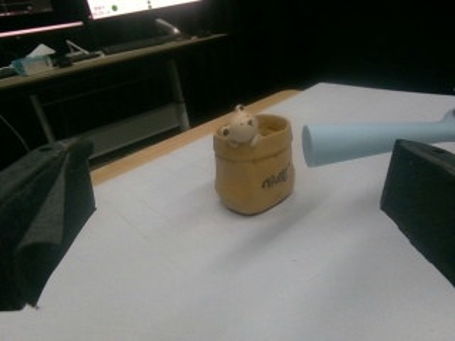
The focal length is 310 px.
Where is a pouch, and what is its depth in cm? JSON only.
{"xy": [252, 165], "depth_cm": 27.5}
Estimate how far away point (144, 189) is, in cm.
37.9
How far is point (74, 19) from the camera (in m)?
1.424
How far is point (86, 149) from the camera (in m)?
0.088
